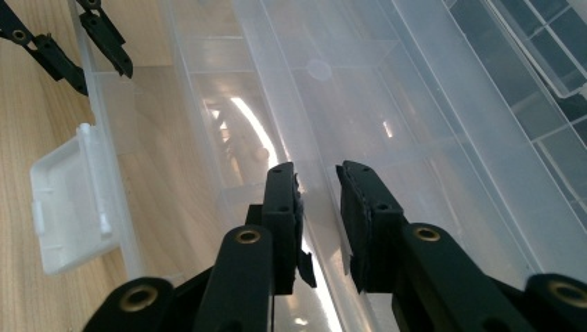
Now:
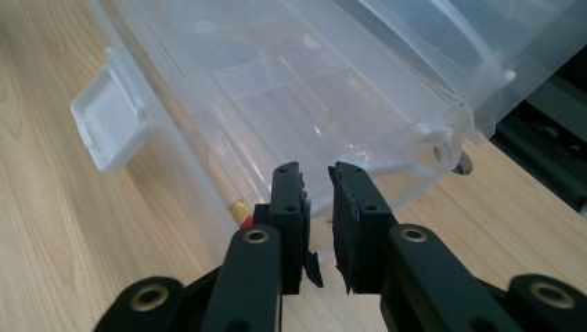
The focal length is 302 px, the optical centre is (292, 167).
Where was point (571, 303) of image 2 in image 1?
on the gripper
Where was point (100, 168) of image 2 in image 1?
[47, 270]
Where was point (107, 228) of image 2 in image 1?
[52, 305]
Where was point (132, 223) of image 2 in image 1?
[84, 300]
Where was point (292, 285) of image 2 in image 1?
on the gripper
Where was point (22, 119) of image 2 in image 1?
out of view
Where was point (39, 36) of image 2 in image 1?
[26, 18]
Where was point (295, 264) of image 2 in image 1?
on the gripper
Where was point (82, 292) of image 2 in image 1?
out of view
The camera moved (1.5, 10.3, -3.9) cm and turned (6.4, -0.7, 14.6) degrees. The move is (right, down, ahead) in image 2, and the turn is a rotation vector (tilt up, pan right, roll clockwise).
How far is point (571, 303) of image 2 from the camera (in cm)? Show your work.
Match in image 1: it moves with the camera, so can't triangulate
Depth by eye ~ 5.3 cm
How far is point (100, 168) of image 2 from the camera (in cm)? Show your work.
Match in image 1: (47, 270)
Lens distortion: small
With the camera's turn undone = (47, 270) rotated by (-6.4, 0.7, -14.6) degrees = (79, 370)
Disparity in y = 370 - 168 = 202 px
Pixels from centre = 370 - 167 = 203 px
Depth = (focal length * move down - pixels from centre * move ahead) / disparity = (302 * 10.3 - 203 * (-3.9)) / 202 = (3110.6 - (-791.7)) / 202 = 3902.3 / 202 = 19.3 cm
